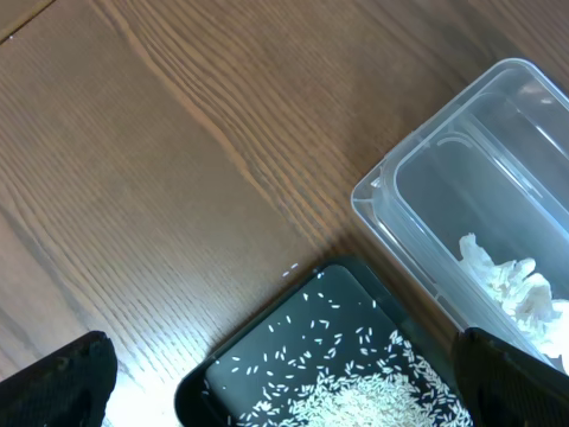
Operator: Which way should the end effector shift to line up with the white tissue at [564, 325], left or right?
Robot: Pretty sure it's right.
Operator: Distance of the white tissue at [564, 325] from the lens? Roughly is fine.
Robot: Around 297 millimeters.
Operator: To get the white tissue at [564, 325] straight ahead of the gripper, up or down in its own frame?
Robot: Shift down.
